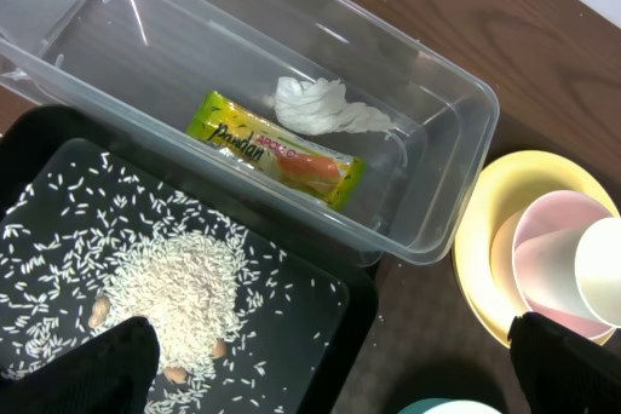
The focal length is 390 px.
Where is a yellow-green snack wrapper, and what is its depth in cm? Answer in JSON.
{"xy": [277, 162], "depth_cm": 31.0}
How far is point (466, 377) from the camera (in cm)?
32.7
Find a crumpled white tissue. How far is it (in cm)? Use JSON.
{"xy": [326, 105], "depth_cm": 30.5}
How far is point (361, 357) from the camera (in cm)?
30.9
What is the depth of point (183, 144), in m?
0.212
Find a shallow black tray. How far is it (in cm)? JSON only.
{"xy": [13, 172], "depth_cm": 26.7}
